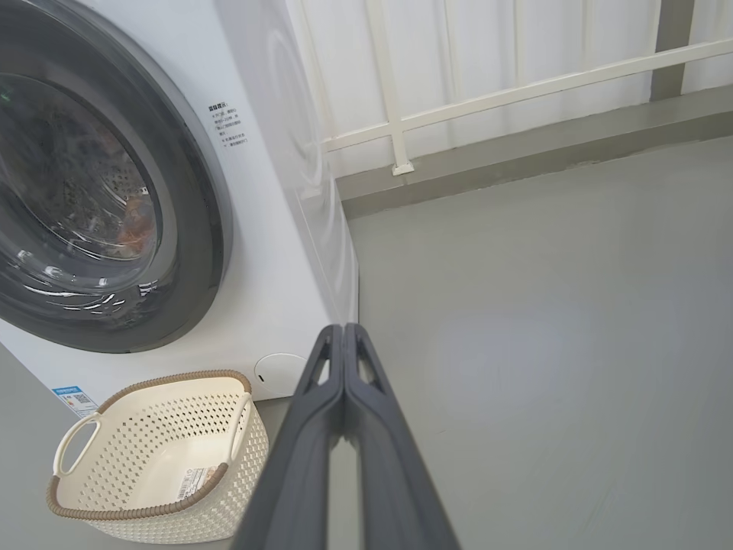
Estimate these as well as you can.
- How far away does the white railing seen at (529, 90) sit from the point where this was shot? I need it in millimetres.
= 1135
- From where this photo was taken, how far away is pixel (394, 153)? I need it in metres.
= 1.195
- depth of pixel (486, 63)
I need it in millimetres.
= 1116
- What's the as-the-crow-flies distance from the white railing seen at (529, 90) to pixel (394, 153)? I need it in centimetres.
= 42.6
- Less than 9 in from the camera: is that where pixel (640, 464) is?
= Nope.
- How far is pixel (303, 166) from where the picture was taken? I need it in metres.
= 0.551
